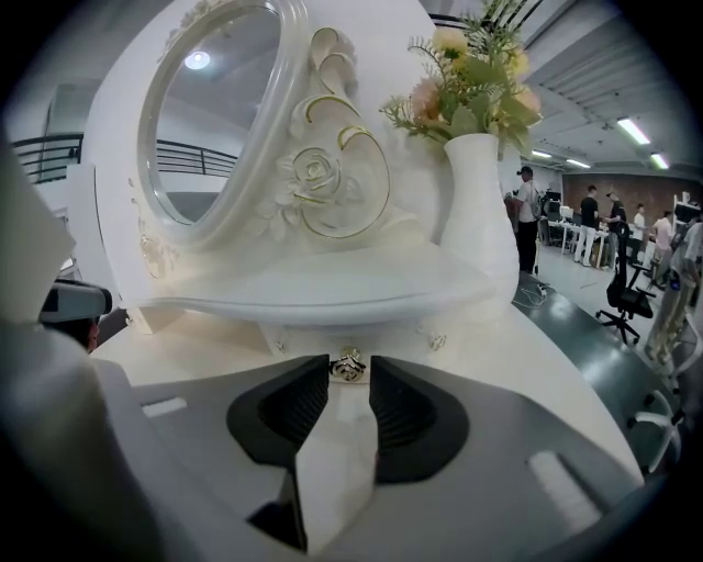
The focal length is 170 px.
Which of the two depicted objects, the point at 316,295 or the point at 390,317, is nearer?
the point at 390,317

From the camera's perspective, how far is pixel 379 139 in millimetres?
178

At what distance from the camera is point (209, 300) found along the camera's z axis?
0.136 metres

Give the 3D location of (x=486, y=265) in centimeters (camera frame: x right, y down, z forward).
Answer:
(15.3, -1.3, 15.7)

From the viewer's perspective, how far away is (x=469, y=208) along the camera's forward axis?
154 millimetres

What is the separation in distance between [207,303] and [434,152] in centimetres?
32.1

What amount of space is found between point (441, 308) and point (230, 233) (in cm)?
30.9

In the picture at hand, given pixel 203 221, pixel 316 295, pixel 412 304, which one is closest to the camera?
pixel 412 304

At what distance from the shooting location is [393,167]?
20.0cm

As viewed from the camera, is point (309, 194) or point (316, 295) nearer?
point (316, 295)

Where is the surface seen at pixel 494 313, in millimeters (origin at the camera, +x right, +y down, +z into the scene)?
(183, 46, 169)

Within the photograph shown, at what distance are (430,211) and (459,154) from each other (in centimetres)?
8.5

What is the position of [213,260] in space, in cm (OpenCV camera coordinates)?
(-26.5, -3.2, 26.8)

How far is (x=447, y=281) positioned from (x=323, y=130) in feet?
0.750

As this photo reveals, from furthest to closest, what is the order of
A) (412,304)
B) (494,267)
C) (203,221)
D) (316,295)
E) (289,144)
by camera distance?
(203,221) > (289,144) > (494,267) > (316,295) > (412,304)

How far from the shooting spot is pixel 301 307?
0.335 feet

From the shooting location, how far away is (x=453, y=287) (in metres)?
0.095

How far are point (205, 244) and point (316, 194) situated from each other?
23.9 cm

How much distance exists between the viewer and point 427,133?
15.7 cm

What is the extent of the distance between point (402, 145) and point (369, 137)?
0.152 ft

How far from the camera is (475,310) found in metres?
0.173

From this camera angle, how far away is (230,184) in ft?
0.662

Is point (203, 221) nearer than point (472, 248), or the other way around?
point (472, 248)
